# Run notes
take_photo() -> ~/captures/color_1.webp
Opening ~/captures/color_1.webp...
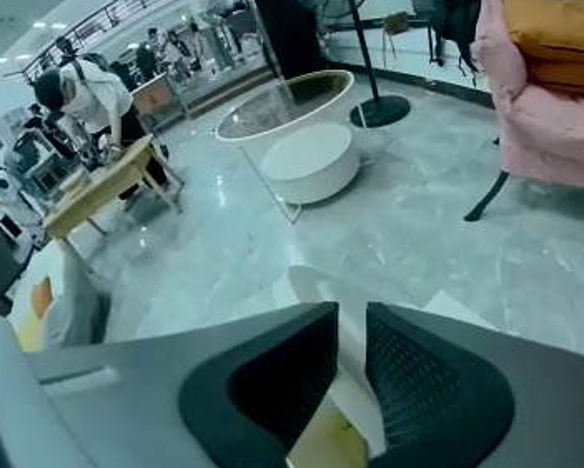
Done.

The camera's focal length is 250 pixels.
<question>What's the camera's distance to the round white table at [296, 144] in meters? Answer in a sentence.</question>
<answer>The depth of the round white table at [296, 144] is 1.182 m.</answer>
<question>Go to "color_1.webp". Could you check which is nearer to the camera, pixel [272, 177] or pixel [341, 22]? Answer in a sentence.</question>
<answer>Of the two, pixel [272, 177] and pixel [341, 22], the one nearest the camera is pixel [272, 177].</answer>
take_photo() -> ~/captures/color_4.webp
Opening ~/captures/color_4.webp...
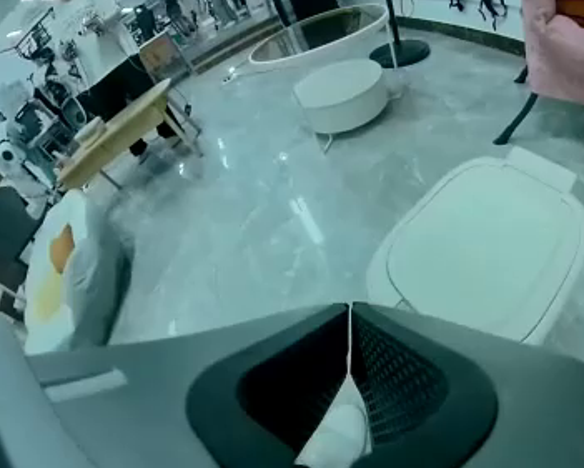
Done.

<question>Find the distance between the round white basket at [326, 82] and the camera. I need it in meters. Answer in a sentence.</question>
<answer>The image puts the round white basket at [326, 82] at a depth of 1.028 m.</answer>
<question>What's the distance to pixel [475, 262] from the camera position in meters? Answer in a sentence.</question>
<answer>From the viewpoint of this photo, pixel [475, 262] is 0.236 m away.</answer>
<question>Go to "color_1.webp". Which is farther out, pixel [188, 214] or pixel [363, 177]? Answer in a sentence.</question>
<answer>Of pixel [188, 214] and pixel [363, 177], the one sitting further away is pixel [188, 214].</answer>
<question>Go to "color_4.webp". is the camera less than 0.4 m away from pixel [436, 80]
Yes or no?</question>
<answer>No</answer>
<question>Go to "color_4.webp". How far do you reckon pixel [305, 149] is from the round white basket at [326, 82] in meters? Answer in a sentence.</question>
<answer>Between pixel [305, 149] and the round white basket at [326, 82], the distance is 0.340 m.</answer>
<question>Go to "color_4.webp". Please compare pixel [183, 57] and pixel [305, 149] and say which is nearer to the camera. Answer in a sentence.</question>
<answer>Between pixel [183, 57] and pixel [305, 149], the lens is nearest to pixel [305, 149].</answer>
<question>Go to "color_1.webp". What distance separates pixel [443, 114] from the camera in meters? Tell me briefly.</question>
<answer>The distance from the camera to pixel [443, 114] is 1.166 m.</answer>
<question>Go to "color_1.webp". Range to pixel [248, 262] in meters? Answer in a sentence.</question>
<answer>Relative to the camera, pixel [248, 262] sits at a depth of 1.100 m.</answer>
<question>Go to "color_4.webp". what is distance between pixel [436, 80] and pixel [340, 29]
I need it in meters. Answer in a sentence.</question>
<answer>A straight line from pixel [436, 80] to pixel [340, 29] would be 0.605 m long.</answer>
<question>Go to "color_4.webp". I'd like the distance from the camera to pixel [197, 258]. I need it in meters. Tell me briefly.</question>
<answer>Pixel [197, 258] sits 1.088 m from the camera.</answer>
